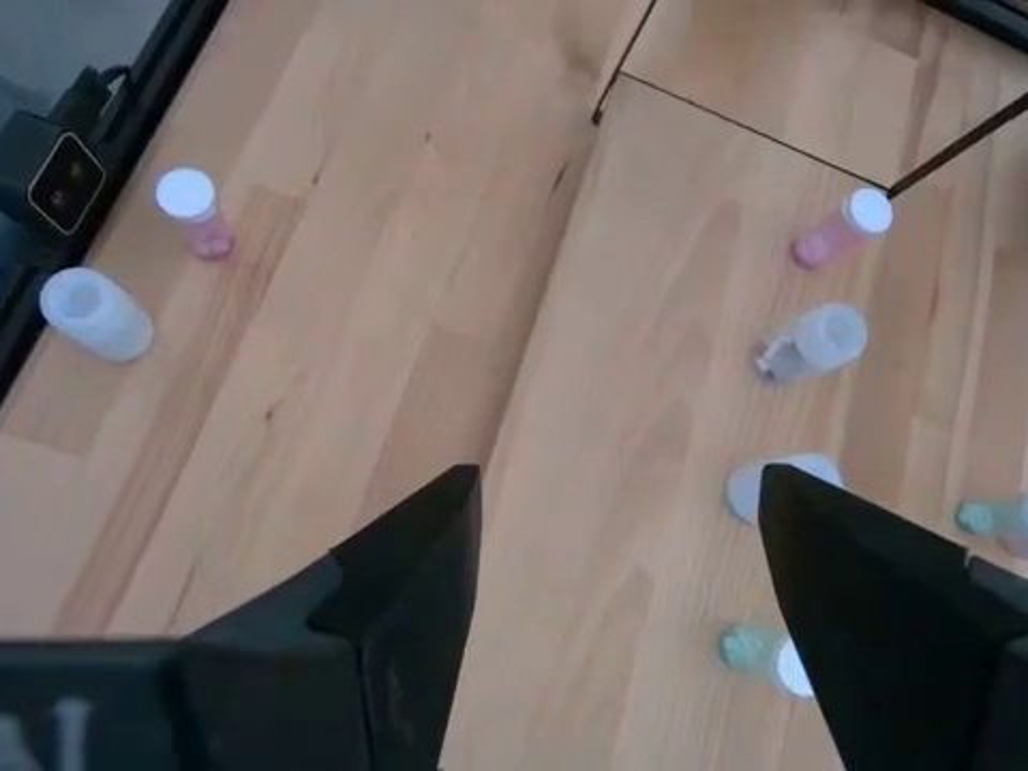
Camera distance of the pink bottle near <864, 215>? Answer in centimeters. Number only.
37.7

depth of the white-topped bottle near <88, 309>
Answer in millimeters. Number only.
318

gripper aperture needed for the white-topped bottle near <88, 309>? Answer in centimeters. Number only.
3.2

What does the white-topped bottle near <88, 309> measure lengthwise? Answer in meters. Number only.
0.060

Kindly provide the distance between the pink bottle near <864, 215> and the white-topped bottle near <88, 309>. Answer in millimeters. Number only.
397

